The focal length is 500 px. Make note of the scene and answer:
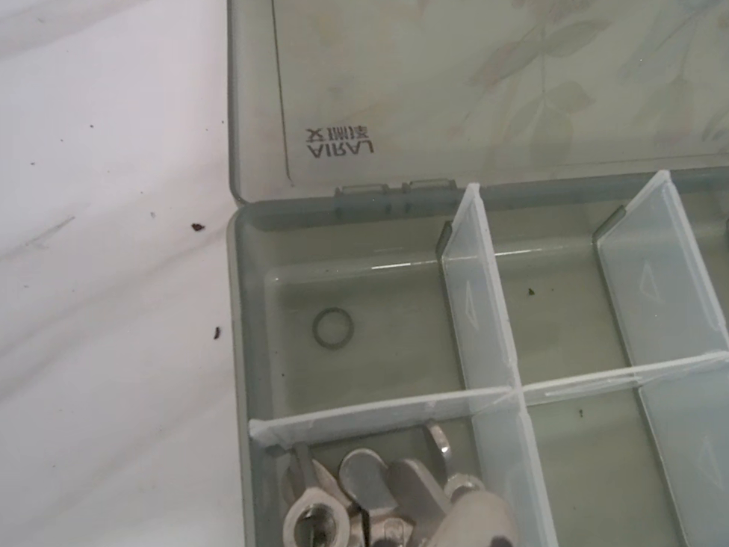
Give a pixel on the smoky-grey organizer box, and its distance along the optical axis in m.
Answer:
[242, 329], 0.153 m

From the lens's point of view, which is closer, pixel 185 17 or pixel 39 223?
pixel 39 223

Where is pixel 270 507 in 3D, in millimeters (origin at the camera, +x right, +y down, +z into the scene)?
(-24, 59, 142)

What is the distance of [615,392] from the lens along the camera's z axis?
0.19 meters

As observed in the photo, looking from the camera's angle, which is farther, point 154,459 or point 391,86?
point 391,86

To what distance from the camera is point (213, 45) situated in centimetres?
24.7

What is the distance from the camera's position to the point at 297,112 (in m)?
0.22

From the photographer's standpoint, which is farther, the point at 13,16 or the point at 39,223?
the point at 13,16

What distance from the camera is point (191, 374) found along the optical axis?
7.64 inches

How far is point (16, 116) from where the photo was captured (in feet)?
0.75

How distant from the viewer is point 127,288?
0.20m

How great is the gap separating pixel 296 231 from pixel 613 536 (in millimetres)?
155

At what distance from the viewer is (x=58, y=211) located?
0.704 ft

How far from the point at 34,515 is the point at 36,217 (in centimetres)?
10.1

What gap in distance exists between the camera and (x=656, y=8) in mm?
273

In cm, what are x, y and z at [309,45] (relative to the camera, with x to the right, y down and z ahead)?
(-2.3, -9.9, 24.2)

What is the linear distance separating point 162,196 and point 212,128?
36mm

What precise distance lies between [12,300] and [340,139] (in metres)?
0.13
